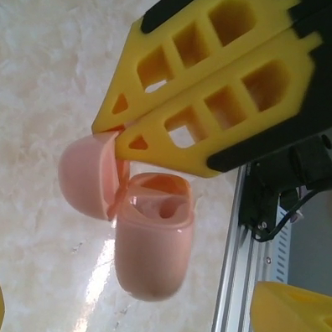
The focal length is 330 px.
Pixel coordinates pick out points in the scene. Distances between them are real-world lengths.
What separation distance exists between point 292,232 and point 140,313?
1.061 feet

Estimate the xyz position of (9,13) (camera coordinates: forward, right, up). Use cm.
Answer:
(34.0, -16.8, 16.4)

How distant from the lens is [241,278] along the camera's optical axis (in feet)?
1.458

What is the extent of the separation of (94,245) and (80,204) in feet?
0.837

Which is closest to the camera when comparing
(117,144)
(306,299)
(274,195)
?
(306,299)

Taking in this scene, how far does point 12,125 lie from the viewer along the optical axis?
30.5cm

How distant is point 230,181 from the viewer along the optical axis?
1.619 feet

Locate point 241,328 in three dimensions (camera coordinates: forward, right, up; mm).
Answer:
(419, 94, -203)

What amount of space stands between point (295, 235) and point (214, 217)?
0.622ft

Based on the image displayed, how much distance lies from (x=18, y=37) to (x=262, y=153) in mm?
337

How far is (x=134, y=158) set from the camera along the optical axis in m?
0.100

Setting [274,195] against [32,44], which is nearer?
[32,44]

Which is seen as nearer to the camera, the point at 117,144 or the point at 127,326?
the point at 117,144

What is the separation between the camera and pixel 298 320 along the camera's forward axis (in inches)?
2.84

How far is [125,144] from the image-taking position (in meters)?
0.100

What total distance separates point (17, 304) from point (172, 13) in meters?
0.263

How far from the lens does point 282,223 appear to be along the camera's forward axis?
0.523 metres

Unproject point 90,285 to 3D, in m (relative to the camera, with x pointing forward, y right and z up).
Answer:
(0.308, -0.073, -0.115)

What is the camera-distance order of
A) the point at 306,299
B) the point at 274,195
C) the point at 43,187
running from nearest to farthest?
the point at 306,299, the point at 43,187, the point at 274,195

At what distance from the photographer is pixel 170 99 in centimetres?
9.5

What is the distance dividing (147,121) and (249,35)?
35mm

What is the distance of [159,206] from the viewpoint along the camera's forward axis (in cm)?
9.9

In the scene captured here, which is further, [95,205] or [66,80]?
[66,80]
